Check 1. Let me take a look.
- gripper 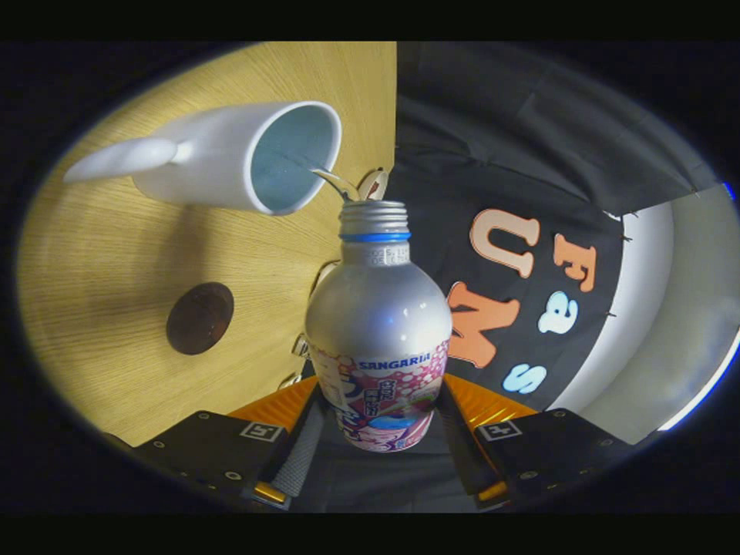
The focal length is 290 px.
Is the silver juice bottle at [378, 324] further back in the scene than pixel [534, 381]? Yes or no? no
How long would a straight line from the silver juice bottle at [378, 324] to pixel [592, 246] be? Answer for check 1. 1434 millimeters
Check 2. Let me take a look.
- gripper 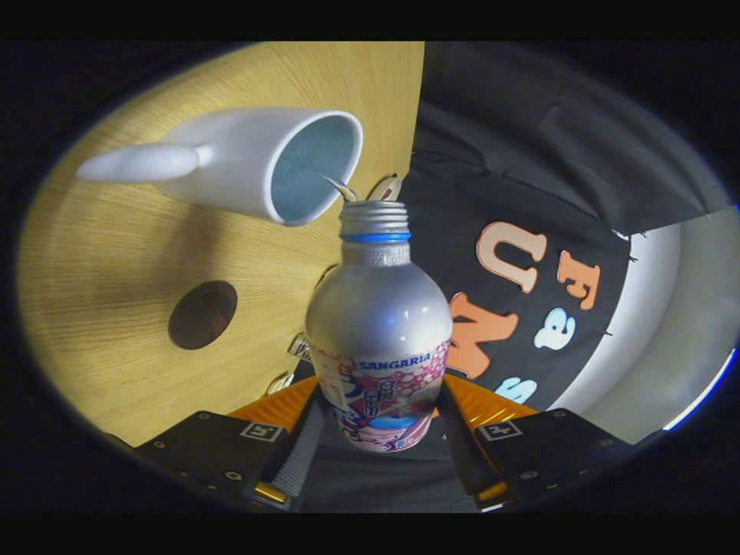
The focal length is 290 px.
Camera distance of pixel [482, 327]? 894 millimeters
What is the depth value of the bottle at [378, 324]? 85 millimeters
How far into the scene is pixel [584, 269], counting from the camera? 981 millimeters
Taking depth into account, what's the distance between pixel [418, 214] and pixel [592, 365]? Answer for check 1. 1454 millimeters
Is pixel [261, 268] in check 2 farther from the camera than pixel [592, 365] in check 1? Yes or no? no
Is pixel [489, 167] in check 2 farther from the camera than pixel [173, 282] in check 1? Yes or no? yes
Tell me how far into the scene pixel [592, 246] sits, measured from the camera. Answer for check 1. 994 millimeters
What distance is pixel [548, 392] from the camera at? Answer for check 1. 870 millimeters
